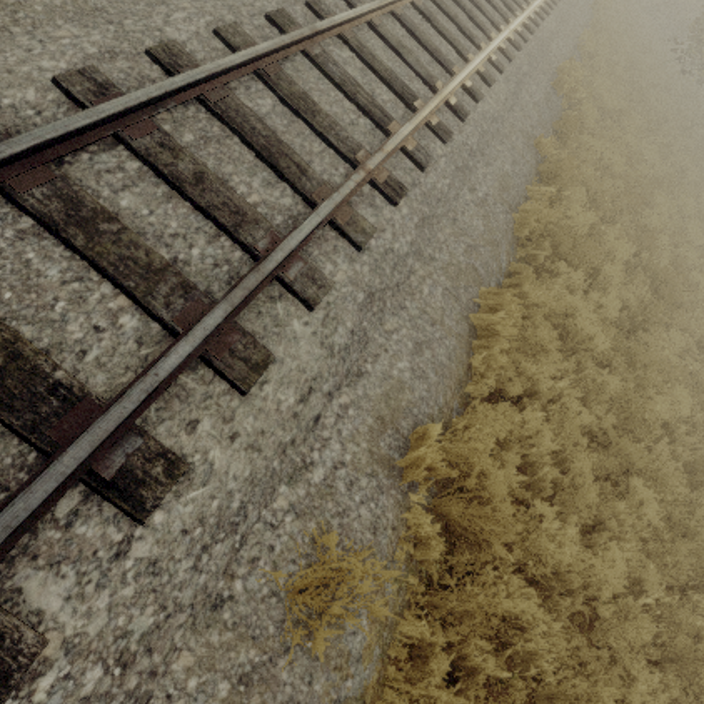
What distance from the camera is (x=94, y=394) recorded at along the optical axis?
3.01 metres

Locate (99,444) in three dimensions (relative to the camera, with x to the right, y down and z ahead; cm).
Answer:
(-125, 45, 274)

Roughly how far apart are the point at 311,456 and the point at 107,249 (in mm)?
1927

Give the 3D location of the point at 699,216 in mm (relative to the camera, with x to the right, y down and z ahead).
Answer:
(9887, -3872, 14527)

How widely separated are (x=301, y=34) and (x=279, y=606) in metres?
5.55

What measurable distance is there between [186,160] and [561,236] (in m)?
5.96

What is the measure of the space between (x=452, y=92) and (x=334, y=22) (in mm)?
2280

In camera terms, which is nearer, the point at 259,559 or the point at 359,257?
the point at 259,559

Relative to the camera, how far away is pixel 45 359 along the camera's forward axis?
295 cm

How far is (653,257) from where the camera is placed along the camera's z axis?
10.3m

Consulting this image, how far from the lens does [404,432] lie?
14.6ft

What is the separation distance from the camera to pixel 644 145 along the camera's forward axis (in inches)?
576

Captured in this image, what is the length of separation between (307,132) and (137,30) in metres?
1.71

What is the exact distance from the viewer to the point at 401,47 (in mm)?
7488

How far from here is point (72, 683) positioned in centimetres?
248

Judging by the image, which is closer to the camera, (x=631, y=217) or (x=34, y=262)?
(x=34, y=262)

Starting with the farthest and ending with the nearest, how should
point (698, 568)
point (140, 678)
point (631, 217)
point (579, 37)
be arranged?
point (579, 37), point (631, 217), point (698, 568), point (140, 678)

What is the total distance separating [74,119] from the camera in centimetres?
352

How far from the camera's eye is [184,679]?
285cm

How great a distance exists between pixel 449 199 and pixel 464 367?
91.9 inches

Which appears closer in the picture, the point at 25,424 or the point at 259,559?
the point at 25,424

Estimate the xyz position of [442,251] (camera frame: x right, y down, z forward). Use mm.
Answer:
(1057, -1169, 6030)

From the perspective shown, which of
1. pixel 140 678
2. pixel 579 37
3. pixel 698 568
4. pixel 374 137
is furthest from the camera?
pixel 579 37
